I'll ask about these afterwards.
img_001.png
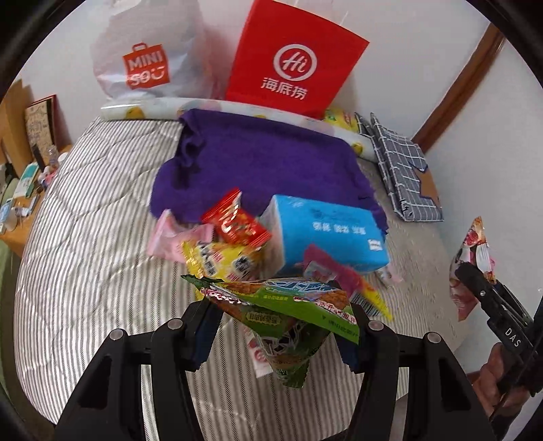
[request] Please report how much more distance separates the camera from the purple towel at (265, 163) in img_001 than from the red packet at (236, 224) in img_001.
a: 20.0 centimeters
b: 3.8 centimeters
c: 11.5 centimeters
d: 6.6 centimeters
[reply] c
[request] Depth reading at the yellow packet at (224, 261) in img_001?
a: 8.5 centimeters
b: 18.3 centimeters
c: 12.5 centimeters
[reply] b
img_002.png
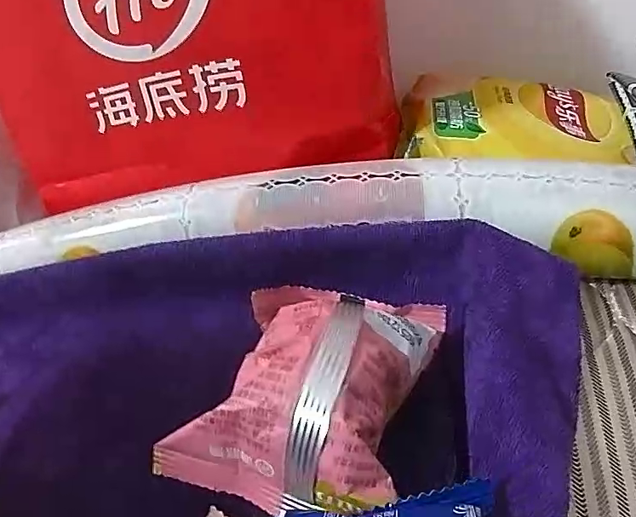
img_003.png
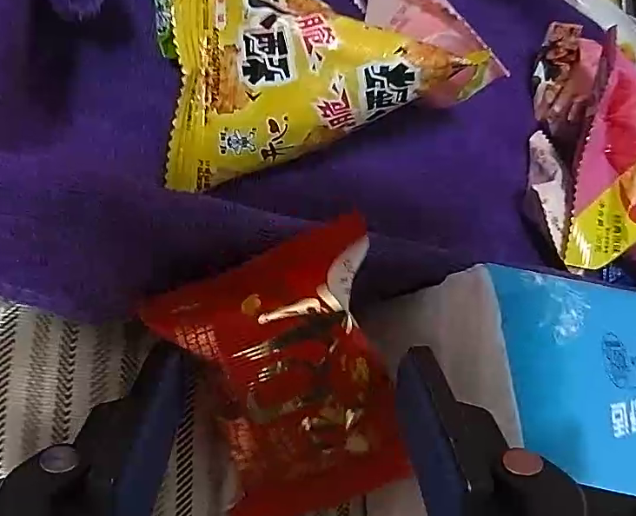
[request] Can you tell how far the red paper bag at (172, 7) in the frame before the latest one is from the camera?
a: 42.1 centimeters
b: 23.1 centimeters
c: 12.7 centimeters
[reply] b
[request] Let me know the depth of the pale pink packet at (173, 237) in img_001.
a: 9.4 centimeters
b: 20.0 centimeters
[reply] b
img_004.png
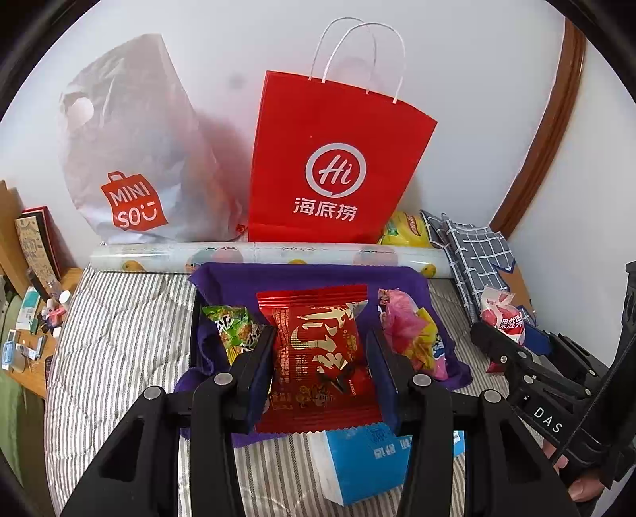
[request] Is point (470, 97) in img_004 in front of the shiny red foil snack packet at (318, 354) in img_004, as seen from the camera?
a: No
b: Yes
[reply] a
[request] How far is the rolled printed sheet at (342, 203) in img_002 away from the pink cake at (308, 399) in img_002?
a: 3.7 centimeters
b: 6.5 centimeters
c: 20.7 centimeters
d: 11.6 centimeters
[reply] d
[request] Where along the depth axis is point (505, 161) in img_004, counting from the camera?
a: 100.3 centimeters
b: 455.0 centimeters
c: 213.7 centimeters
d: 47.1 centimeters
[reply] d
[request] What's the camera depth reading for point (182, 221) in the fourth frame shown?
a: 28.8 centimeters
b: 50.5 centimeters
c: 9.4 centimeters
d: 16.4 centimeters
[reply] a
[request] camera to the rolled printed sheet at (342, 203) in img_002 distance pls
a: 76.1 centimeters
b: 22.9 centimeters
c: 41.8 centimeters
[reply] b
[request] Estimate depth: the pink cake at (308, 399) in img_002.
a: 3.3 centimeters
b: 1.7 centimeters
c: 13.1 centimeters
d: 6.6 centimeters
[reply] c
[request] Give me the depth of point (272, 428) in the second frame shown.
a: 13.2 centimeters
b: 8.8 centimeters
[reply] a
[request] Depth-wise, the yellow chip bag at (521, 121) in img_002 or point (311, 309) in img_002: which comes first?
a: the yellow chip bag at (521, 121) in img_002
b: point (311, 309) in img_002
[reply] b
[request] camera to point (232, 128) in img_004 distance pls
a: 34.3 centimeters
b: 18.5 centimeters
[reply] a
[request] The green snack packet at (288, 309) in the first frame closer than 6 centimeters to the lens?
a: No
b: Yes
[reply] a
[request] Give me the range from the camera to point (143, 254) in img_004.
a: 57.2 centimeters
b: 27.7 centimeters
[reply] b
